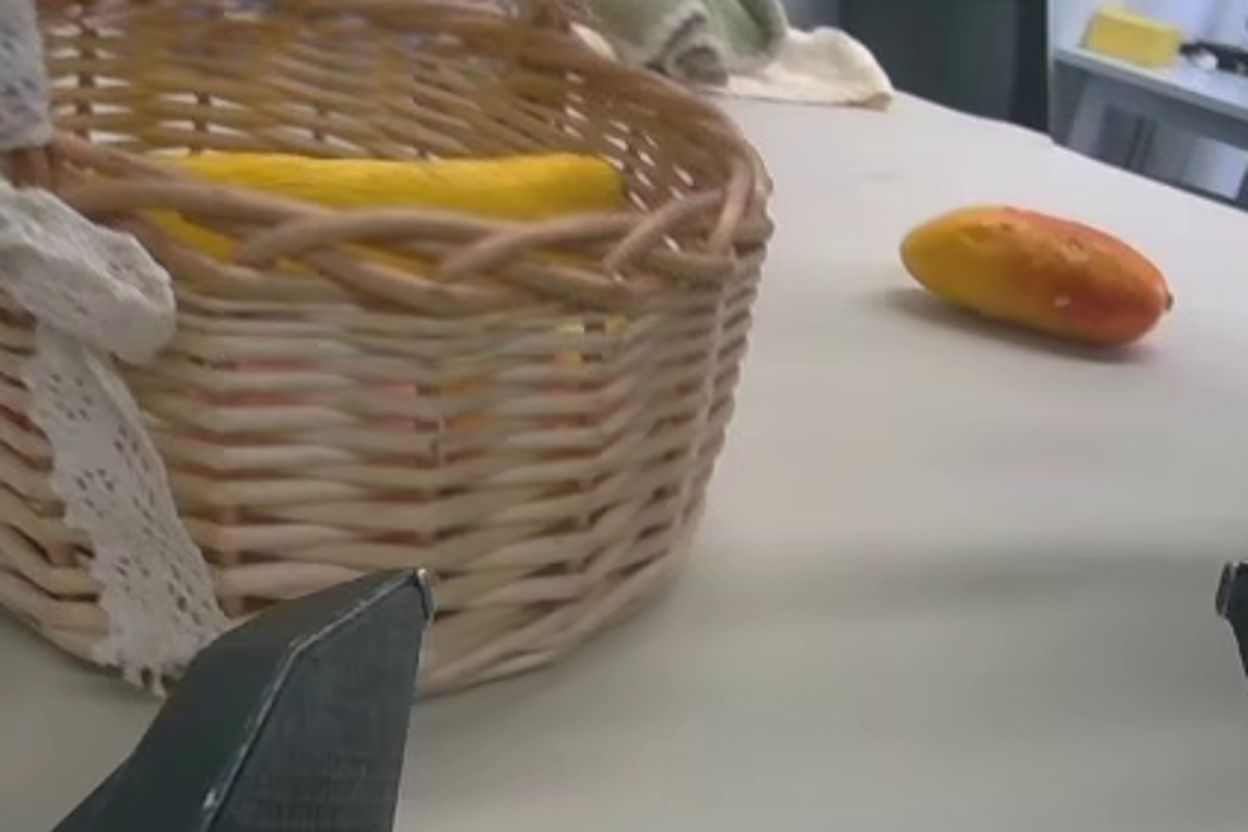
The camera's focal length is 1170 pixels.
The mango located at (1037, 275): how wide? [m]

About 0.045 meters.

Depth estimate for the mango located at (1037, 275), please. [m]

Roughly 0.458 meters from the viewpoint.

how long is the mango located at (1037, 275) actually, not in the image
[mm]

I make the mango located at (1037, 275) about 110 millimeters.

